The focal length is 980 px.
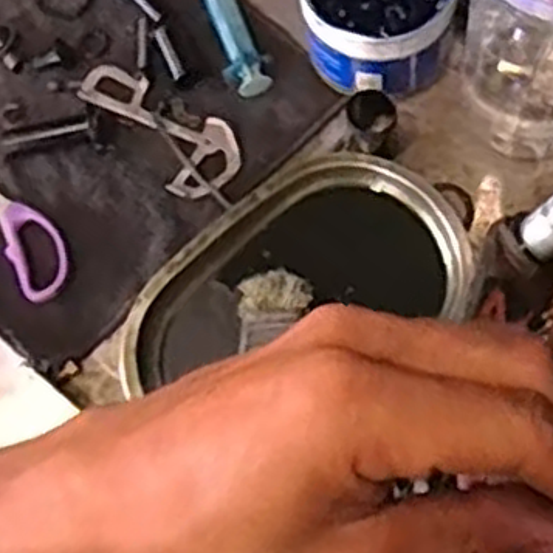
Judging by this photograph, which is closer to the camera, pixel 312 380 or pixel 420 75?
pixel 312 380

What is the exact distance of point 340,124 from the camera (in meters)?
0.666

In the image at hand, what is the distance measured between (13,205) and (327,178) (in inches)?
8.13

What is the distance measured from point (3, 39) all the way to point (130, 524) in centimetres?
51.6

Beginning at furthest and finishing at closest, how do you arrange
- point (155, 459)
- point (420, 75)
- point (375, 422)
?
point (420, 75) > point (155, 459) > point (375, 422)

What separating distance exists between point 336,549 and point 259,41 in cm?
48.7

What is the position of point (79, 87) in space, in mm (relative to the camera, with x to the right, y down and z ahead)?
(-135, -131, 683)

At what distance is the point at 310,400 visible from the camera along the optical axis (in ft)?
0.767

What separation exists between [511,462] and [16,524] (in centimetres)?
14.0

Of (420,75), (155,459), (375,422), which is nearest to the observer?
(375,422)

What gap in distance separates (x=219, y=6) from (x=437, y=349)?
0.487m

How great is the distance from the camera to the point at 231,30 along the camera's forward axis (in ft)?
2.221

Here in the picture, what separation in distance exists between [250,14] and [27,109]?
0.166 metres

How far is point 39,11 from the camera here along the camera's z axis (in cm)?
71.0

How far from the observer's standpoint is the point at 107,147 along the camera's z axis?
66.8 cm

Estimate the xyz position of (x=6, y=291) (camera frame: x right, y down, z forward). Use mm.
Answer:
(-167, 8, 636)

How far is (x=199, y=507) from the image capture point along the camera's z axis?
0.251 m

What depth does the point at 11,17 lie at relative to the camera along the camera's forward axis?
2.327 feet

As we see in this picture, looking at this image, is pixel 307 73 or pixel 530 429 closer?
pixel 530 429

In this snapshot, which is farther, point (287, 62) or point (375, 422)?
point (287, 62)

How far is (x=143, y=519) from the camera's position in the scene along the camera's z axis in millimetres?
263

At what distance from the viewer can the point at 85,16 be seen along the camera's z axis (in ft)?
2.306

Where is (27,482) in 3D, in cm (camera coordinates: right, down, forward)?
(-6.9, 5.7, 29.1)
